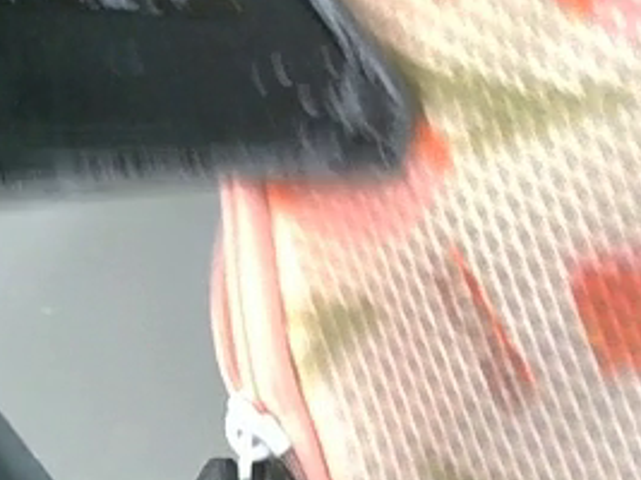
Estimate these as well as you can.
How distant is the surface at (272, 3) from the surface at (596, 250)? I need it in mm. Roughly is fine.
Approx. 56mm.
Tell me the distance from the viewpoint to the surface at (198, 102). I need it in mm. Roughly is fine.
Approx. 125mm.
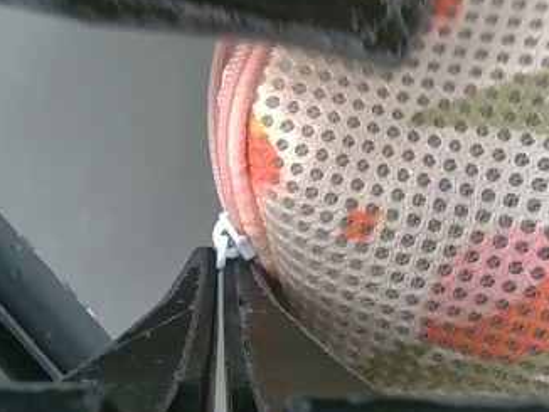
How distant is the surface at (54, 98) from the surface at (373, 91)? I need it in mm. Roughly is fine.
Approx. 124mm.
Tell me the distance from the viewpoint to the surface at (54, 98). I need it in mm. Roughly is fine.
Approx. 204mm.
